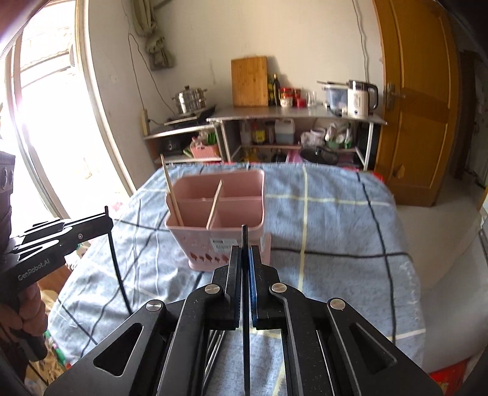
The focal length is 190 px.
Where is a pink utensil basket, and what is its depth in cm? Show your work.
Location: (239, 205)
Opposite edges: (166, 226), (264, 216)
Apparent span = √((264 - 166)² + (226 - 216)²) = 99 px
True span ≈ 15.0 cm
Distance = focal length × true span / apparent span = 190 × 15.0 / 99 = 28.8 cm
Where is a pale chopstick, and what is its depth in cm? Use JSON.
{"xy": [217, 193], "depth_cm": 28.5}
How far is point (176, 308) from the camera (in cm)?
7.0
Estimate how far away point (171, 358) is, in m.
0.040
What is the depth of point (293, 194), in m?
0.445
